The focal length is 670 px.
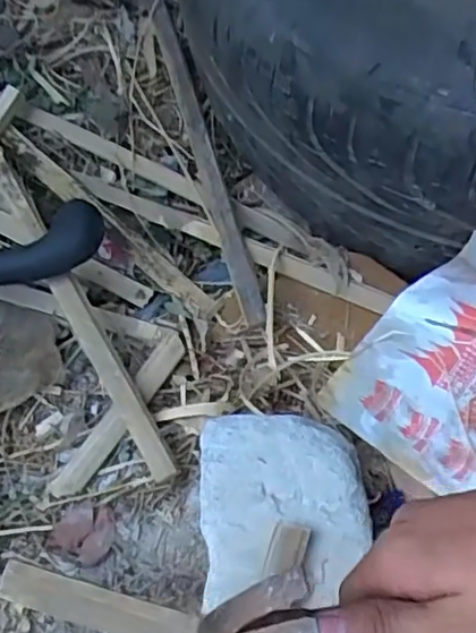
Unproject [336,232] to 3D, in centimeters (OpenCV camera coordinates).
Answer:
(7.7, -6.4, 52.4)

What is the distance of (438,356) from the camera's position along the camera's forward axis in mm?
480

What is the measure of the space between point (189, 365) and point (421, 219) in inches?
8.21

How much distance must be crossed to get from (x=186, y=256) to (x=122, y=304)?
7.2cm

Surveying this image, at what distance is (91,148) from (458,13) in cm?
35.0

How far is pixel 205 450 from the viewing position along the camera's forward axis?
0.426 meters

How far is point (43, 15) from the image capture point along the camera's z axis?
0.693 m

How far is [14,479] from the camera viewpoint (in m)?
0.492

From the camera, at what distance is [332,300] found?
52.1 cm

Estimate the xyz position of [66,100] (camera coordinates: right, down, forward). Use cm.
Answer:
(-15.8, -19.8, 64.7)

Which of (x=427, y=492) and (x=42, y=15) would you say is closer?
(x=427, y=492)

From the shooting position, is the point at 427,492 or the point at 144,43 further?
the point at 144,43

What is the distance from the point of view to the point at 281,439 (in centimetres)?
41.8

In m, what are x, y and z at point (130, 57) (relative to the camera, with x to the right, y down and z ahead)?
(-0.101, -0.245, 0.668)

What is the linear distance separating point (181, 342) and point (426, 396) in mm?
193

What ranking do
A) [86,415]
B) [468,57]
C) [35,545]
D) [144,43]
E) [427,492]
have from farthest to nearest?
[144,43] → [86,415] → [35,545] → [427,492] → [468,57]

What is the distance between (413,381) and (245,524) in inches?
6.31

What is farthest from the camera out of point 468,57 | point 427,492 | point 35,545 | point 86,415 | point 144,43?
point 144,43

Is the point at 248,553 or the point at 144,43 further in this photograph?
the point at 144,43

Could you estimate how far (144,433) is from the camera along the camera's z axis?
18.95 inches

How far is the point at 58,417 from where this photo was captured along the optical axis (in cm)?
52.0

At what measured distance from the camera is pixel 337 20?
0.402 metres

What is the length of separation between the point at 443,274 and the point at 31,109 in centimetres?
41.0
